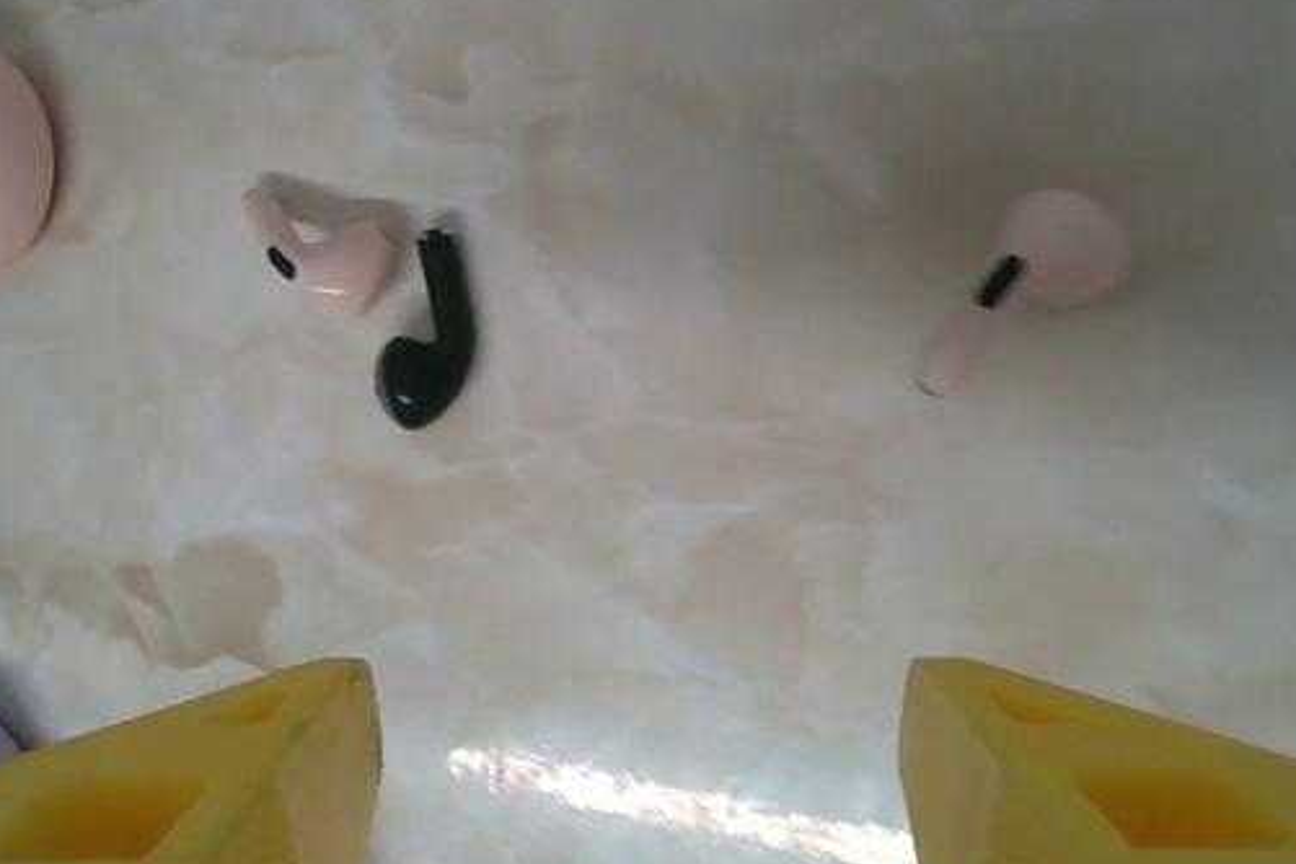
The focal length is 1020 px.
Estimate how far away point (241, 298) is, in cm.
18.6
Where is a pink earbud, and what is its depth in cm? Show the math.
Location: (327, 259)
Opposite edges: (241, 201), (390, 284)
Apparent size = sqrt((390 - 241)^2 + (284 - 201)^2) = 171 px
Real size: about 3.0 cm
Distance = focal length * real size / apparent size = 1020 * 3.0 / 171 = 17.9 cm
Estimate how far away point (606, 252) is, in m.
0.161
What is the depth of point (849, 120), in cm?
14.7
